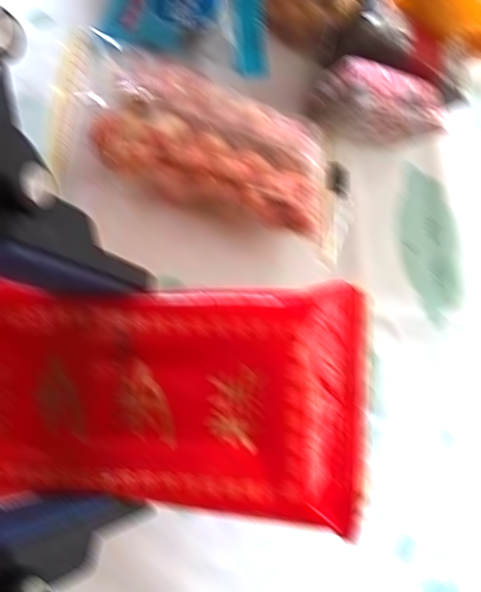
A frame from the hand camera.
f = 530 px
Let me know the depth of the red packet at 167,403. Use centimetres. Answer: Around 11.0 centimetres.
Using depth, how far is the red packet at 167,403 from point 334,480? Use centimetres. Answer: Around 4.1 centimetres.
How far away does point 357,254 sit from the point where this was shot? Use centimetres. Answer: Around 20.0 centimetres.
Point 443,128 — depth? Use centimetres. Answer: Around 19.6 centimetres.
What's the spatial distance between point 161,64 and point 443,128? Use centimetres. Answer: Around 11.4 centimetres.
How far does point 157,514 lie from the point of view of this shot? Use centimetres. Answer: Around 14.1 centimetres.
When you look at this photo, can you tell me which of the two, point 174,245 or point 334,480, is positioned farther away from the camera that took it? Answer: Point 174,245.
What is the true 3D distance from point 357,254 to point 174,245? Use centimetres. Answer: Around 7.6 centimetres.
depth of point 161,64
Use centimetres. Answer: Around 14.9 centimetres.
